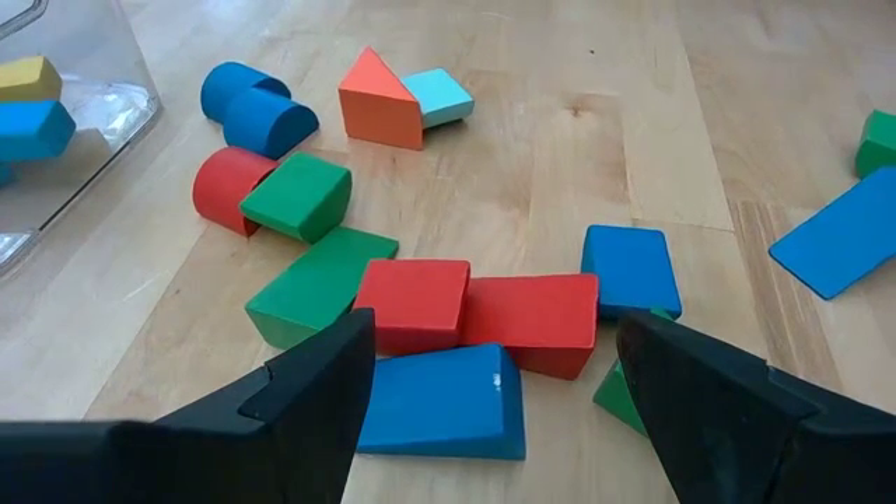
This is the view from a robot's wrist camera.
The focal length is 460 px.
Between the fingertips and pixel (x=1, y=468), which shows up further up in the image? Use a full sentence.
The fingertips are further up in the image.
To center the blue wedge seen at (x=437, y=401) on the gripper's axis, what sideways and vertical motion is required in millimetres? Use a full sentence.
Aiming the tool tip at the blue wedge seen at (x=437, y=401) without moving forward requires 14 mm to the left and 32 mm down.
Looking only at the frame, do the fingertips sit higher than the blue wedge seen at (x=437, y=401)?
Yes.
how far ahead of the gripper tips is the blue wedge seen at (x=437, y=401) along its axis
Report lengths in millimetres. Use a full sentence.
The along-axis distance from the fingertips to the blue wedge seen at (x=437, y=401) works out to 17 mm.
